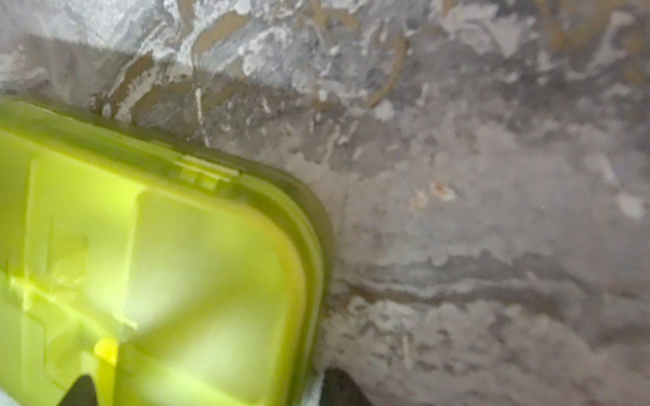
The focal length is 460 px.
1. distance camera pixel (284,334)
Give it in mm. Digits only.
82
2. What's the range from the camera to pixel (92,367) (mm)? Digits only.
96
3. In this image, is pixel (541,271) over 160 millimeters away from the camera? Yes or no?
No
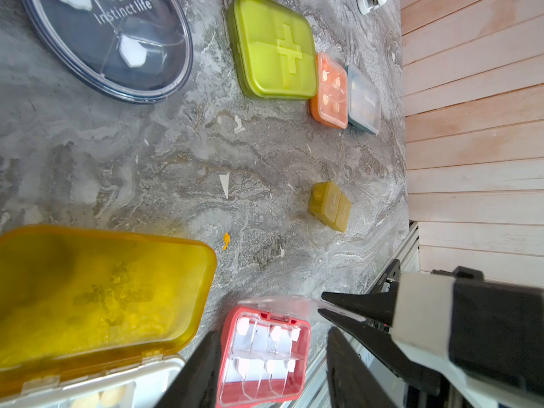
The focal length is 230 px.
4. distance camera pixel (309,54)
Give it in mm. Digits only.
227
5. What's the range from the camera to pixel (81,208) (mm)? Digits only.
120
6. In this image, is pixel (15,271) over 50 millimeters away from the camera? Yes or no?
Yes
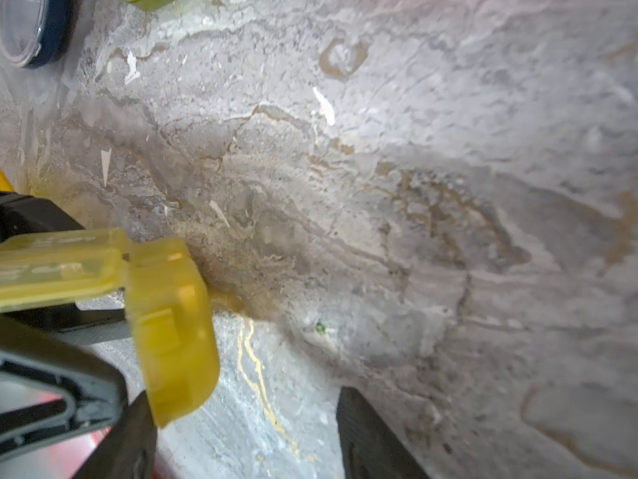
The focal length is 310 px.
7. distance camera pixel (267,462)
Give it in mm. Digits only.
127
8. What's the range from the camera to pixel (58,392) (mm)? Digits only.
71
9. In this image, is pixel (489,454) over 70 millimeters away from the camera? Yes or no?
Yes
